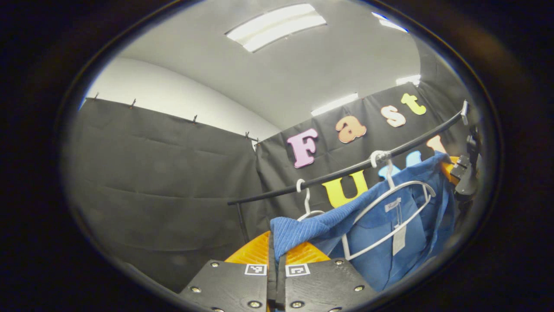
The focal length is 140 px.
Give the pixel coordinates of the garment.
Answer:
(389, 243)

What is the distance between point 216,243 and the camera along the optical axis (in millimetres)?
664

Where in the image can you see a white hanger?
(391,188)

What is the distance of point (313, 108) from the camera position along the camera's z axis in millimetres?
2651

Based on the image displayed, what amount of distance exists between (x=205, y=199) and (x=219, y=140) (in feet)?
2.109

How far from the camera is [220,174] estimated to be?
39.93 inches

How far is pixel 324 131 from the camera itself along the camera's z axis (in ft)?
3.752

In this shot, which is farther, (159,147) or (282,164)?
(282,164)

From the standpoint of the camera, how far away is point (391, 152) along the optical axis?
218 millimetres

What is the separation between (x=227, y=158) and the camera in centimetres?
115.6

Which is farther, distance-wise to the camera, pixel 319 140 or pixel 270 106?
pixel 270 106

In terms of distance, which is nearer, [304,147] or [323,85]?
[304,147]

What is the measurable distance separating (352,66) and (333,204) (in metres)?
2.277

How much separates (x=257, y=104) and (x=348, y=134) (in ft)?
6.588

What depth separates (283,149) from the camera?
1.307 metres

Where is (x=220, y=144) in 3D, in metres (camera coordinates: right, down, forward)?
(-0.515, -0.135, 1.191)

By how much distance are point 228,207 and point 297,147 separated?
0.812 metres

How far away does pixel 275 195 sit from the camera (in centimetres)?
36.6

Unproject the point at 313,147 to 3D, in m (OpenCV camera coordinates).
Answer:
(0.307, -0.088, 1.147)

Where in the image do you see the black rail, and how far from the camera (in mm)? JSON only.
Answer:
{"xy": [346, 170], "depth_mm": 272}
